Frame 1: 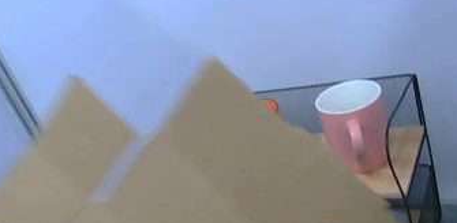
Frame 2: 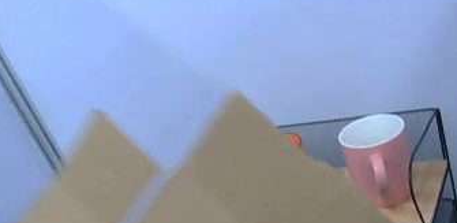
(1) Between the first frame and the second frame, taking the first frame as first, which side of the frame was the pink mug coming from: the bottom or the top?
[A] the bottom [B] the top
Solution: B
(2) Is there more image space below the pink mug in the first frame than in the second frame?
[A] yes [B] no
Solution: A
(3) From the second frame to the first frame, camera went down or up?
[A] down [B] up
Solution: A
